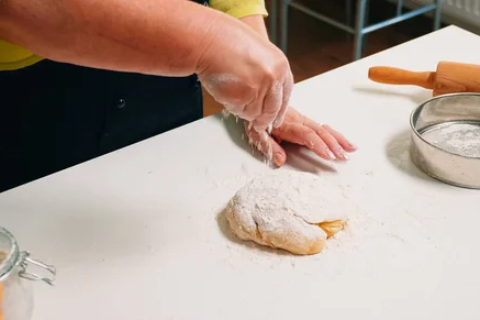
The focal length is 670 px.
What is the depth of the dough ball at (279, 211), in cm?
82.5
